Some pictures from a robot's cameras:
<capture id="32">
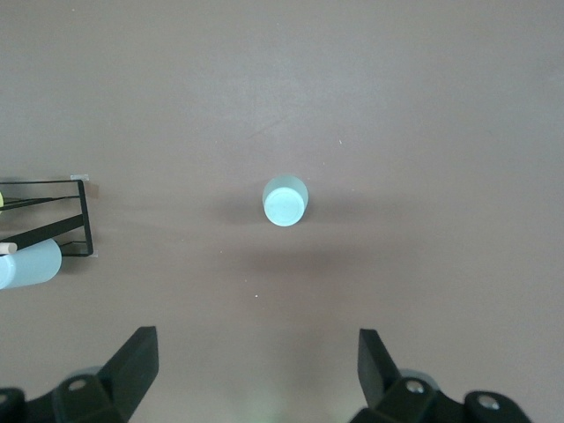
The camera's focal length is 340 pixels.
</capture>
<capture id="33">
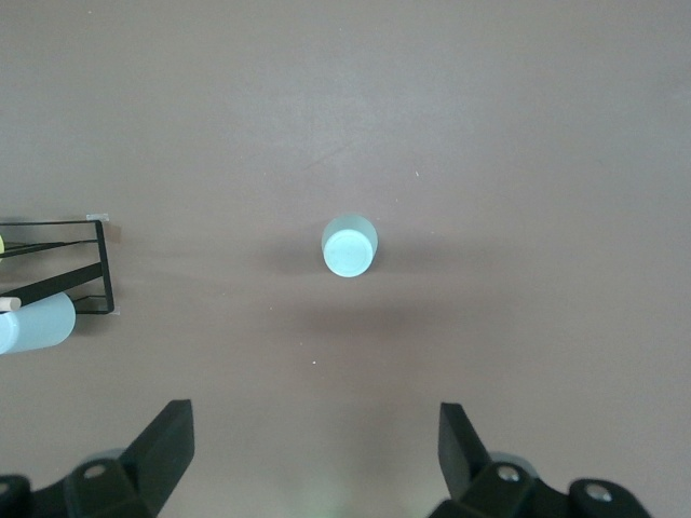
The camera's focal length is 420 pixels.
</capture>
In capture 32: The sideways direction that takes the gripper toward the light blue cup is left.
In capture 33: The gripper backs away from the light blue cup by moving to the right.
